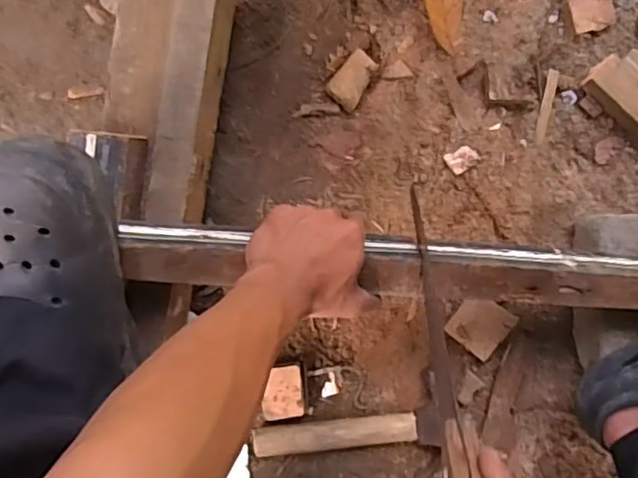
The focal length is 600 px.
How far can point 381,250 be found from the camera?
20.68 inches

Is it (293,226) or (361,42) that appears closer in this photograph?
(293,226)

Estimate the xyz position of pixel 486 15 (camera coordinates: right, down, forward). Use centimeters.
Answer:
(18.8, -24.9, 65.2)

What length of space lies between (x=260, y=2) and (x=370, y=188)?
22.5cm

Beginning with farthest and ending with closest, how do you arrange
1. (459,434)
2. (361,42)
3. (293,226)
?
(361,42) → (293,226) → (459,434)

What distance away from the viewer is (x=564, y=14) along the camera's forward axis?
2.121 feet

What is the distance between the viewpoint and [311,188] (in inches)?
25.39

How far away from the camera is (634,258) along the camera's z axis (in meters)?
0.56

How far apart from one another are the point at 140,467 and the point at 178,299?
0.37 meters

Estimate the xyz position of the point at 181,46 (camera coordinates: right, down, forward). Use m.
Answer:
(-0.122, -0.175, 0.551)

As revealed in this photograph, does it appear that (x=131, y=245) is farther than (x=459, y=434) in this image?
Yes

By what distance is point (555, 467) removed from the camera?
0.67 metres

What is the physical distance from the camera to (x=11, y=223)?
0.41m

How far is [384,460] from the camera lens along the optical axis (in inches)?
26.31

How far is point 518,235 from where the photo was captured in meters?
0.65

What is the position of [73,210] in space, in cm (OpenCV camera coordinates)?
(-16.0, -2.0, 41.2)

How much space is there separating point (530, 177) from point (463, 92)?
12.0cm

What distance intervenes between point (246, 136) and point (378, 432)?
34.3 centimetres

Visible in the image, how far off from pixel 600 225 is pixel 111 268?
1.503 ft

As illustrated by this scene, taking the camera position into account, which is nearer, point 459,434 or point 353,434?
point 459,434

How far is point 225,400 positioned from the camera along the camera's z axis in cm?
29.2

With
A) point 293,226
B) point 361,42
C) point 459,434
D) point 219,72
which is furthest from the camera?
point 361,42

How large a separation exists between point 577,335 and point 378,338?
0.22 m
